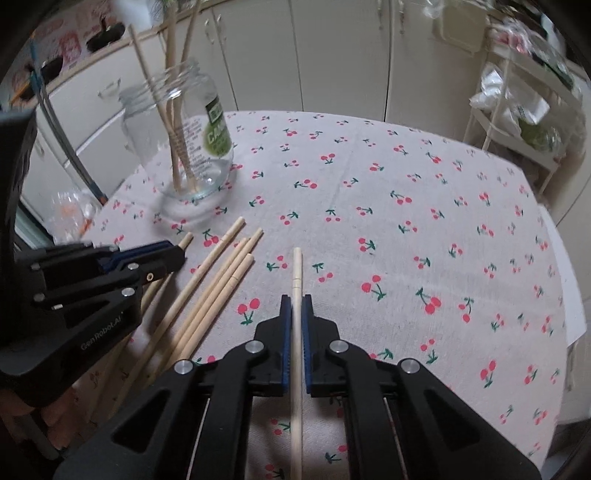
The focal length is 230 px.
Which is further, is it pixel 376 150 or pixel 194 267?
pixel 376 150

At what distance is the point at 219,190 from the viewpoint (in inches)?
7.62

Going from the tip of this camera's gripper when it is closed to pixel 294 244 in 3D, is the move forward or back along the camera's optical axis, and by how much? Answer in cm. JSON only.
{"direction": "forward", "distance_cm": 2.4}

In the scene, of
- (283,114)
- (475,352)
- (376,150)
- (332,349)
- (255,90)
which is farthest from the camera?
(255,90)

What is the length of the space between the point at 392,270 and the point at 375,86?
0.89 meters

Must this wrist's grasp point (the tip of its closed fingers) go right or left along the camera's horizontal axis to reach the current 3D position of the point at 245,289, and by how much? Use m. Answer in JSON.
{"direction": "left", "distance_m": 0.034}

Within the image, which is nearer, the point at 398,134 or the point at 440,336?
the point at 440,336

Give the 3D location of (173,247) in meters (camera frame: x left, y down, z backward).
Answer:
(0.086, 0.000, -0.141)

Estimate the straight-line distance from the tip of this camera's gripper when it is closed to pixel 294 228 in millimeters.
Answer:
59

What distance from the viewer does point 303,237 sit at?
0.15 m

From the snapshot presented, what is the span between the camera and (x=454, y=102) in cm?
56.9

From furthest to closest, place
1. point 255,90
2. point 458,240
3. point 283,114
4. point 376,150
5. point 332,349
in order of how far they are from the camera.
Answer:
point 255,90, point 283,114, point 376,150, point 458,240, point 332,349

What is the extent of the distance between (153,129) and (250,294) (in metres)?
0.14

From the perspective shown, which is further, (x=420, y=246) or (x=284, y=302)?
(x=420, y=246)

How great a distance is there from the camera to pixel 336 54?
630mm

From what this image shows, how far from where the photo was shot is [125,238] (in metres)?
0.17

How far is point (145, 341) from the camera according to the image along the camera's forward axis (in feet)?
0.40

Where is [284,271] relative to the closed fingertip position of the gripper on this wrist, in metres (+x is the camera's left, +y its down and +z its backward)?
(0.009, -0.021, -0.013)

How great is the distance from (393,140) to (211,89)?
184 millimetres

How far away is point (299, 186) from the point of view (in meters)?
0.18

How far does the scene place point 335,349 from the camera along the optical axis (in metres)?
0.07

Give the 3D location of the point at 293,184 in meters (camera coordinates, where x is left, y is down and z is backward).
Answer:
(0.003, -0.053, -0.186)

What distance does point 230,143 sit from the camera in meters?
0.18

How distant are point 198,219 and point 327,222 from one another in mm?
106

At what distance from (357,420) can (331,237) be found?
121 millimetres

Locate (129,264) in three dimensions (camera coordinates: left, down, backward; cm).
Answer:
(10.1, 1.0, -11.0)

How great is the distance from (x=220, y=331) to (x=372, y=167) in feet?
0.58
